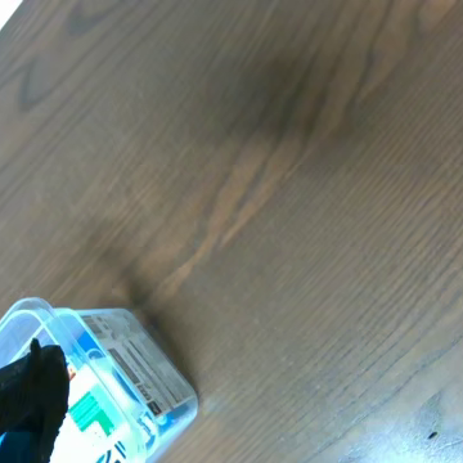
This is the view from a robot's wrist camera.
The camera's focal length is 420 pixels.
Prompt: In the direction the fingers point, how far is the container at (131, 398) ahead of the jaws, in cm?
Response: 13.0

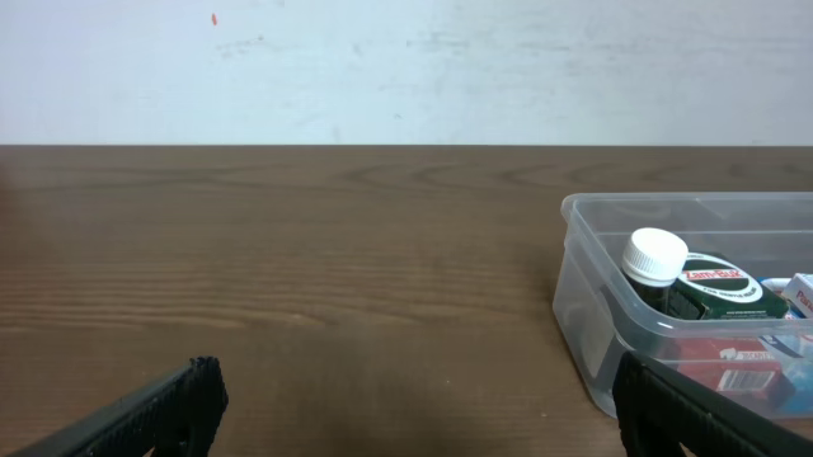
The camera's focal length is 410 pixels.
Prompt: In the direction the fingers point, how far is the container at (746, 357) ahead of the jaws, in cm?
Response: 9.9

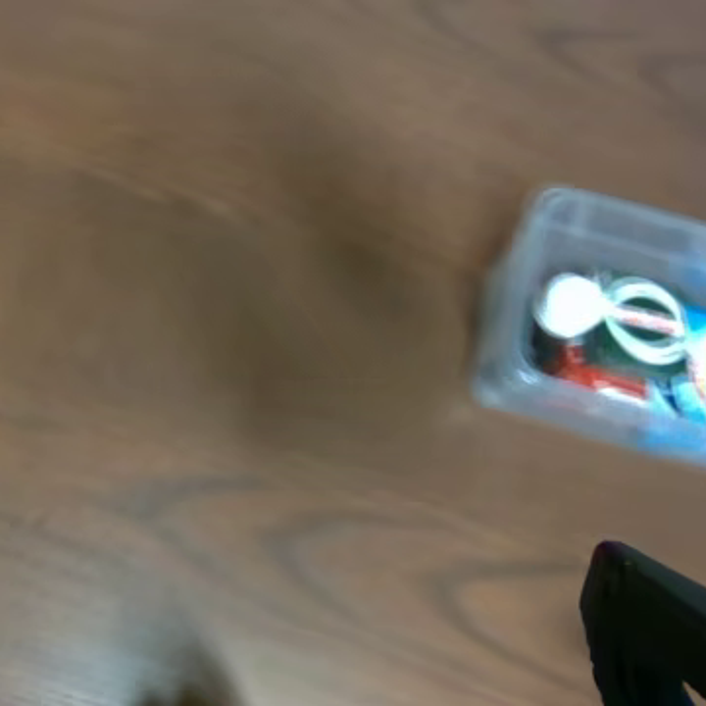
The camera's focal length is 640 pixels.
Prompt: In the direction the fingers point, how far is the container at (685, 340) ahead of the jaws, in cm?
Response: 29.4

